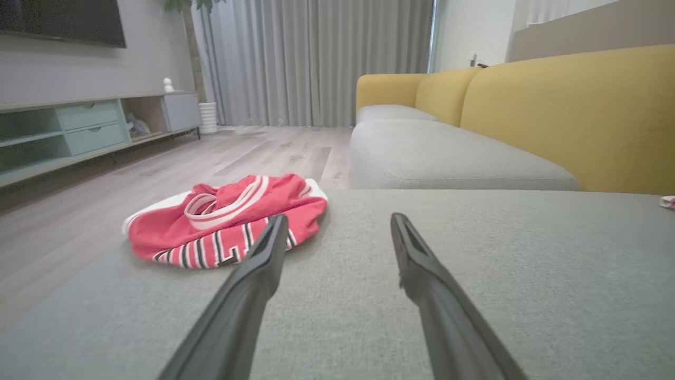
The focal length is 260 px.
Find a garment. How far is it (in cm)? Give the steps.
Location: (195, 231)
Edge pixels: (131, 243), (326, 197)
Apparent size = sqrt((326 - 131)**2 + (243 - 197)**2) = 200 px
Actual size ~ 23.2 cm
Distance = focal length * actual size / apparent size = 260 * 23.2 / 200 = 30.2 cm
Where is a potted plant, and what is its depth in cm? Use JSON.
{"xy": [207, 119], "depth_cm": 304.2}
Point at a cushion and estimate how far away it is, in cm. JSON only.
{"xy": [411, 153], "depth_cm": 78.6}
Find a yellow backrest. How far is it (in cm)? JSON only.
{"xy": [577, 107], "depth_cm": 74.3}
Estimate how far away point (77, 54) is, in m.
1.761
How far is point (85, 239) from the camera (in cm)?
100.5
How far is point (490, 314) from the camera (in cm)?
20.8
